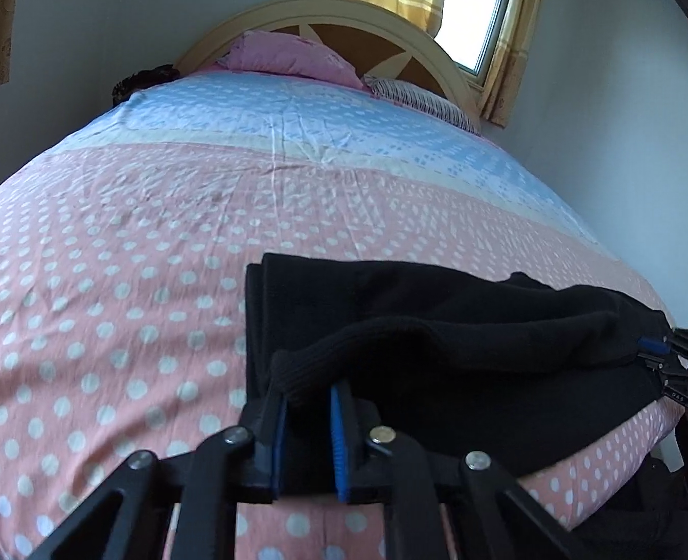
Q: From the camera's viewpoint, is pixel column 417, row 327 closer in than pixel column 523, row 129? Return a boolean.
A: True
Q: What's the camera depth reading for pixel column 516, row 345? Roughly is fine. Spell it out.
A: Seventeen centimetres
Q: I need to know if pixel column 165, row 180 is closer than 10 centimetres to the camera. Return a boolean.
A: False
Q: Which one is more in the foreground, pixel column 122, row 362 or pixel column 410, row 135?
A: Pixel column 122, row 362
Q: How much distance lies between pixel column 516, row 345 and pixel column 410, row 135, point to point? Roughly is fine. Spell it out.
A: Seventy centimetres
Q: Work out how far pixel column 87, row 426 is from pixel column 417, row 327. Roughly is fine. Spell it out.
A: Fifteen centimetres
